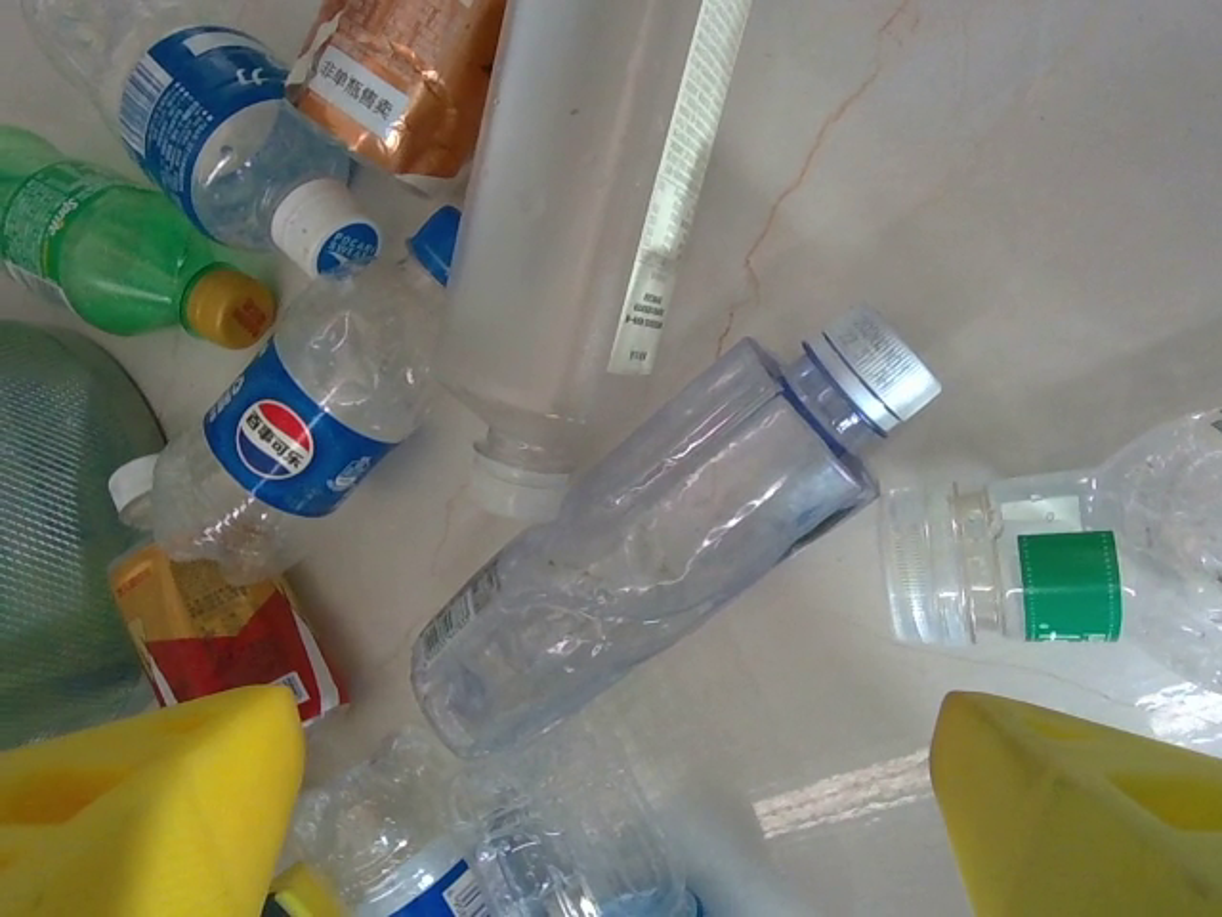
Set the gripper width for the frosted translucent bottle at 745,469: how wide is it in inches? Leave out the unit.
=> 2.0
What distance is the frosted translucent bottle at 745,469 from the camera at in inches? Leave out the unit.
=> 7.3
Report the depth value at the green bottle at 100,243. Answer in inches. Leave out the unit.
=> 11.2
